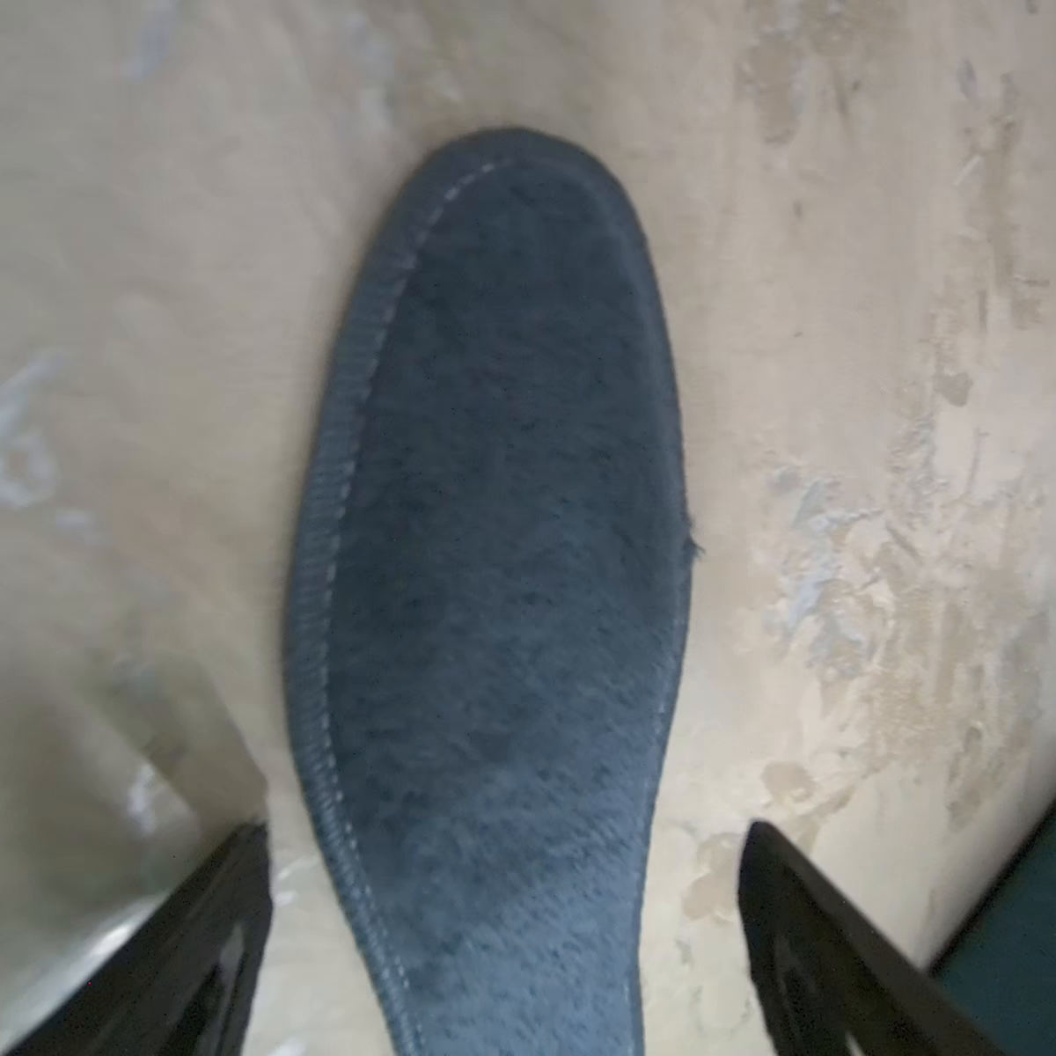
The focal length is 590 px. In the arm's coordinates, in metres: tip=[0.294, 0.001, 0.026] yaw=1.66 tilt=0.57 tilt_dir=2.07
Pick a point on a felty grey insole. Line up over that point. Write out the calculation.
Felty grey insole: at (491, 547)
Where the gripper would land: (491, 822)
Error right in the picture ≈ 0.001 m
Error up in the picture ≈ 0.045 m
Picture right, in the arm's axes = (cos(yaw), sin(yaw)) = (cos(1.66), sin(1.66)) = (-0.089, 0.996)
Picture up, in the arm's axes = (-sin(yaw), cos(yaw)) = (-0.996, -0.089)
Move = error right × picture right + error up × picture up = 0.001 × (-0.089, 0.996) + 0.045 × (-0.996, -0.089) = (-0.045, -0.003) m
New position = tip + move = (0.294, 0.001) + (-0.045, -0.003) = (0.249, -0.002) m
Distance to move = √((-0.045)² + (-0.003)²) = 0.045 m
Lined up to begin with (within 0.02 m)? 0.045 ≥ 0.02, so no
